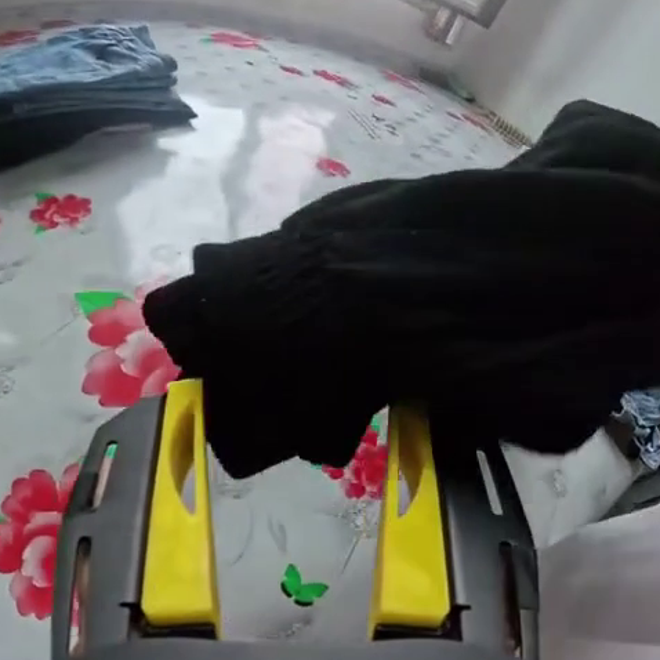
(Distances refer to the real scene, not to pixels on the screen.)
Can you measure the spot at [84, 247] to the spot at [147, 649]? Just about 47.6 centimeters.
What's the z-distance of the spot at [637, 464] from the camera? The spot at [637, 464] sits about 54.5 centimeters away.
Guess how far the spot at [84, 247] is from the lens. About 40.6 centimeters.
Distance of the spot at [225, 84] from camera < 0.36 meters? no
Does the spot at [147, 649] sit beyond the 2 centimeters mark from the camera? yes
